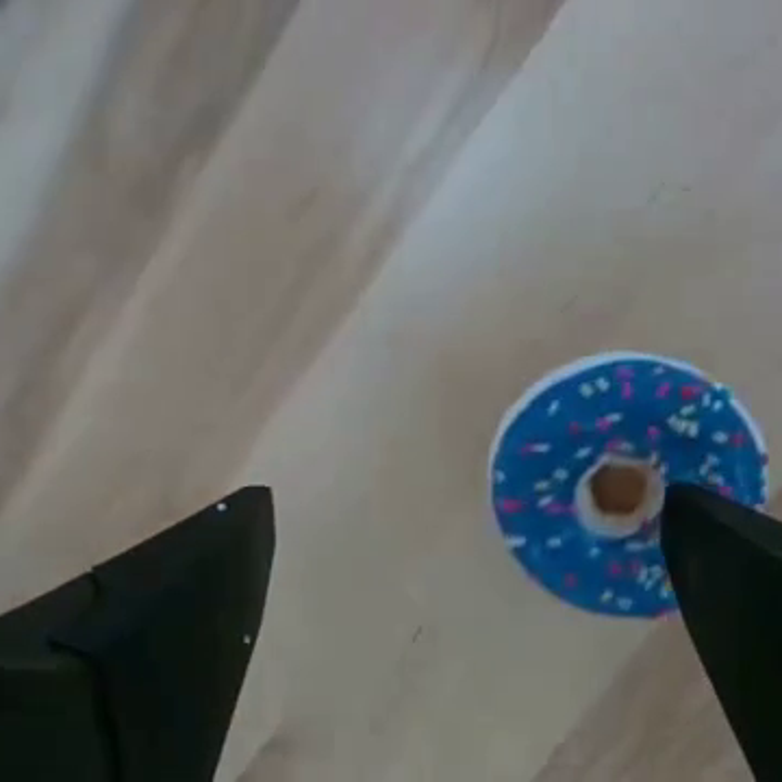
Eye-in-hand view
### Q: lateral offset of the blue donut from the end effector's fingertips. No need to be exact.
28 millimetres to the right

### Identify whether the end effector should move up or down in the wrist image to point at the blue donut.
Up

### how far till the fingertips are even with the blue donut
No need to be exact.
18 millimetres

